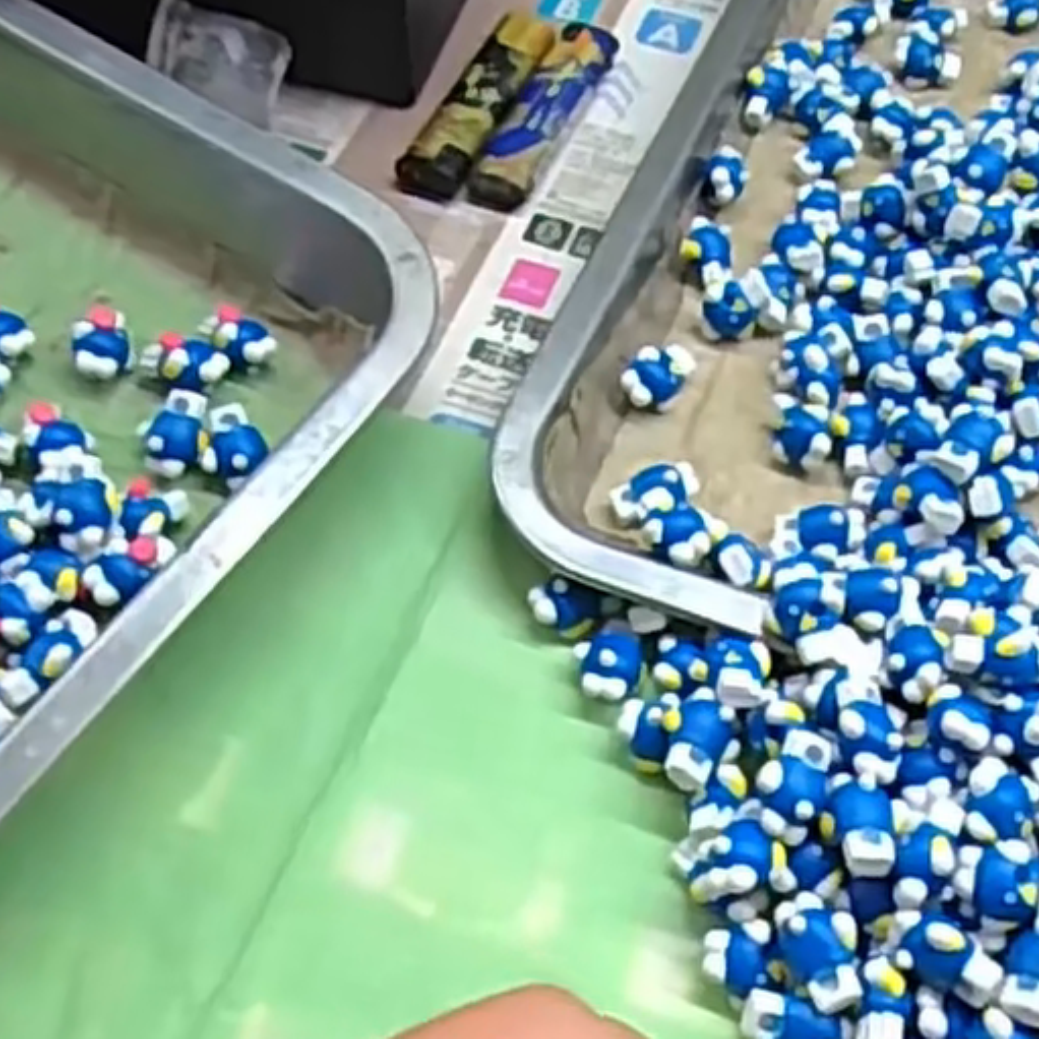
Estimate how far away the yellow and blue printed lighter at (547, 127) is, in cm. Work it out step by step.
Edge pixels: (598, 28), (482, 206)
True size: about 6.8 cm
Size in the image = sqrt((598 - 482)^2 + (206 - 28)^2) = 212 px
Focal length: about 1350 px
Depth = focal length * true size / size in the image = 1350 * 6.8 / 212 = 43.3 cm
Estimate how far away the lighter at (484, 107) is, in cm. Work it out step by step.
Edge pixels: (531, 13), (414, 197)
True size: about 7.0 cm
Size in the image = sqrt((531 - 414)^2 + (197 - 13)^2) = 218 px
Depth = focal length * true size / size in the image = 1350 * 7.0 / 218 = 43.3 cm
